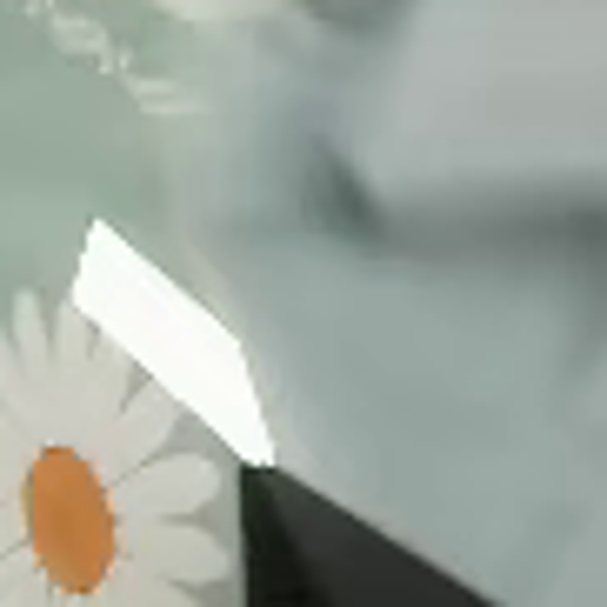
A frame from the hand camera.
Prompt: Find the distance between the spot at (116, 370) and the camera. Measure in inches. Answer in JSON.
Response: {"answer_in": 15.3}

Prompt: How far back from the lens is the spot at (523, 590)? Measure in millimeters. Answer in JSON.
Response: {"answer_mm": 307}

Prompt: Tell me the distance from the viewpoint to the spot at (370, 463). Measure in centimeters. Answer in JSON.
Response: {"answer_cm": 33.0}

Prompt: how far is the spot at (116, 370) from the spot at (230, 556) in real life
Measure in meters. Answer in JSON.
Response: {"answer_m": 0.056}

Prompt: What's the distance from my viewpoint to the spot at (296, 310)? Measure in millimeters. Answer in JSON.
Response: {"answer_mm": 339}

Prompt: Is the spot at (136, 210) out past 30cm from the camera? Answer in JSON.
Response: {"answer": true}

